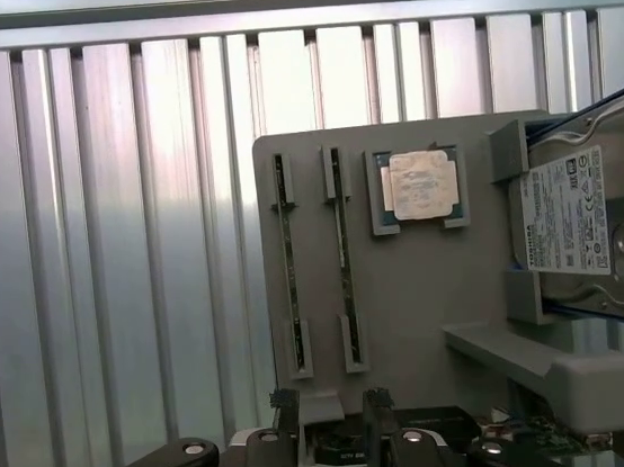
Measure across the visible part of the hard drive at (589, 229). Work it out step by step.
Physical size ≈ 10.2 cm
Edge pixels: (589, 109), (589, 311)
Size in the image = 311 - 109 = 202 px
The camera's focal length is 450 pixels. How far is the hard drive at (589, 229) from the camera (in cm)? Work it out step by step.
Depth = focal length × physical size / size in the image = 450 × 10.2 / 202 = 22.7 cm
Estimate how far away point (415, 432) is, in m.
0.109
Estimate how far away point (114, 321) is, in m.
0.302
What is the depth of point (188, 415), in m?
0.305
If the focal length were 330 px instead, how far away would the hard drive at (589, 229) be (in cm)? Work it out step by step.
Depth = focal length × physical size / size in the image = 330 × 10.2 / 202 = 16.7 cm
